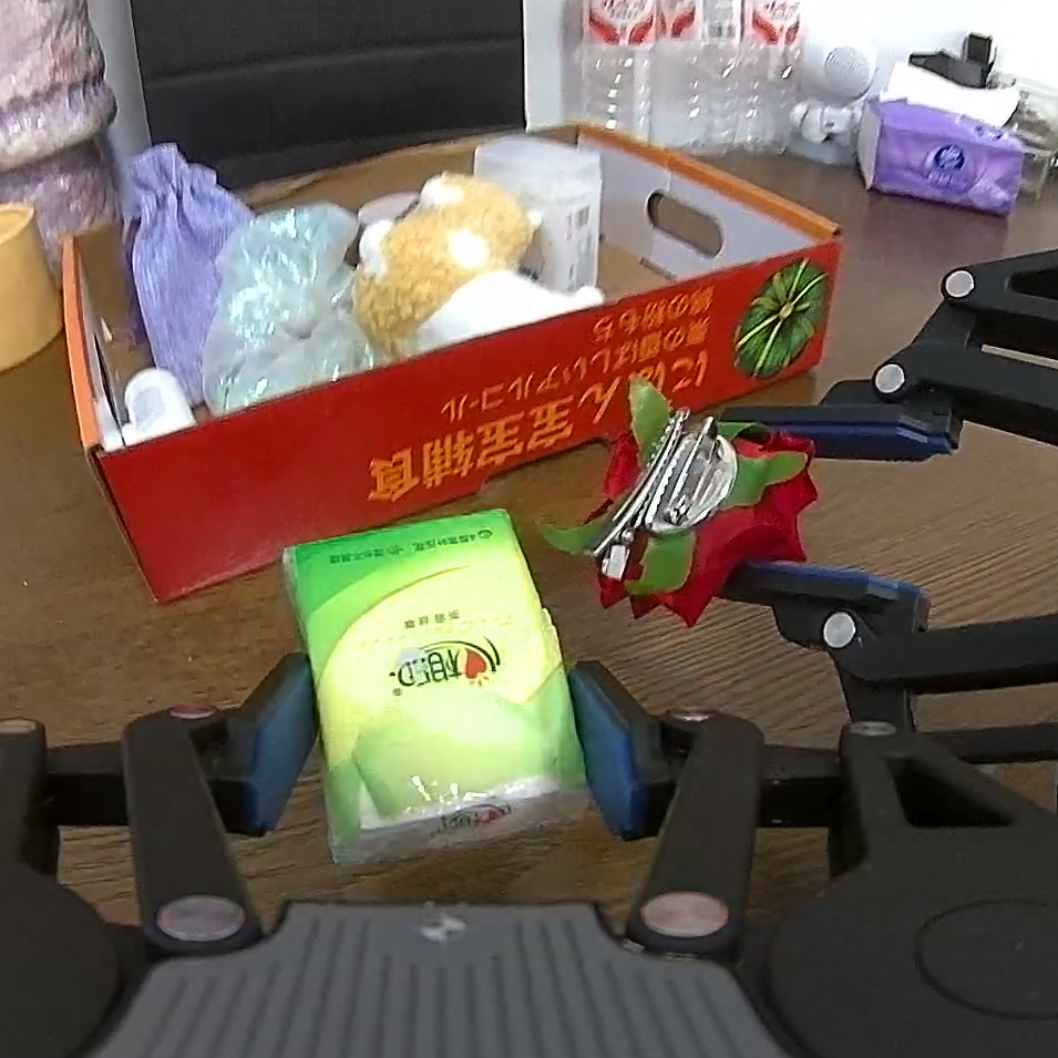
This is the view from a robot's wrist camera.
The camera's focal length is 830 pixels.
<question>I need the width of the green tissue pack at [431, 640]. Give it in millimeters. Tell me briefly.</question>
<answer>Maybe 45 mm.</answer>
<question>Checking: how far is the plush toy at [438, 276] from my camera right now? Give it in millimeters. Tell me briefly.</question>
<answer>It's roughly 334 mm from the lens.</answer>
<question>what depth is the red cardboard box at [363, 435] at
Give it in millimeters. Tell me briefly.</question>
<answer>Approximately 281 mm.</answer>
